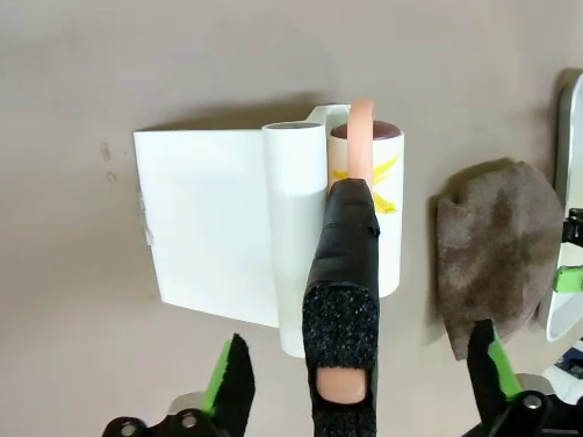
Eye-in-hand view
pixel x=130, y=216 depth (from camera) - 228 mm
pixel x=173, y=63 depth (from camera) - 215 mm
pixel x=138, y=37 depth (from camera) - 202 mm
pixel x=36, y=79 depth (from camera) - 183 mm
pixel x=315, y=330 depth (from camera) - 100 mm
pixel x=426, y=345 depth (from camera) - 386 mm
